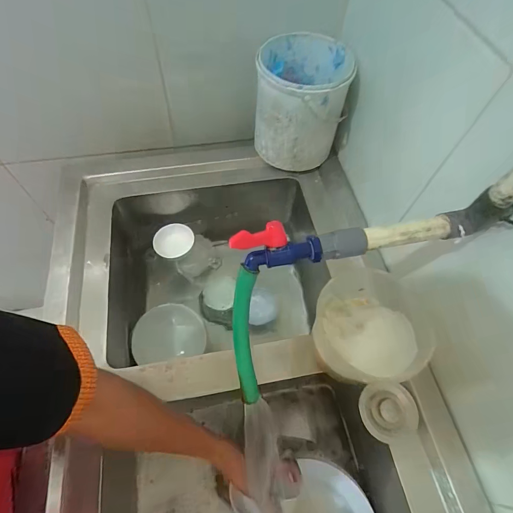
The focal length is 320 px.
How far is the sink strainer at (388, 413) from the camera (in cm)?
46.5
